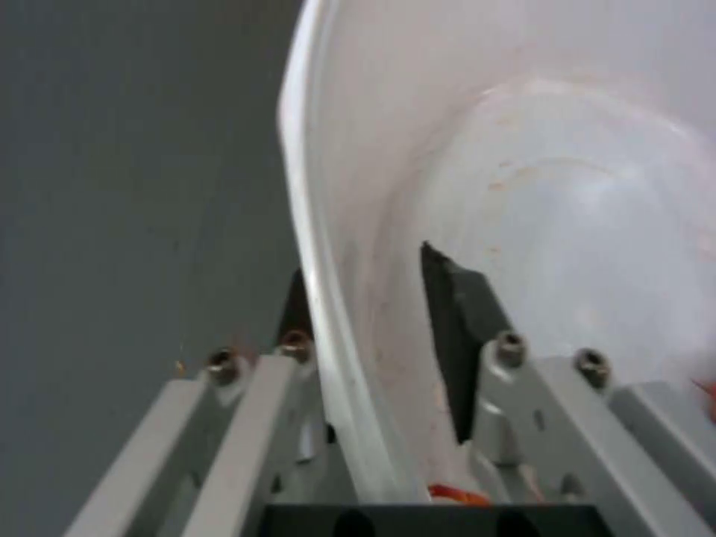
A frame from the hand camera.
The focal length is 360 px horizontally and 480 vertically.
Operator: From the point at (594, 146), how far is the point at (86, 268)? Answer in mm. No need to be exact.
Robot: About 212 mm.
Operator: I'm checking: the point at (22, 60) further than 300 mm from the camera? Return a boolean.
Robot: False
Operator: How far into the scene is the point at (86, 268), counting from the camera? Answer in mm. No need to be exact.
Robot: About 138 mm.
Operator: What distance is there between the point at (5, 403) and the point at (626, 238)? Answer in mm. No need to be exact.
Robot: About 241 mm.
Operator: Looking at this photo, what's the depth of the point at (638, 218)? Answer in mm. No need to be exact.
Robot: About 153 mm.
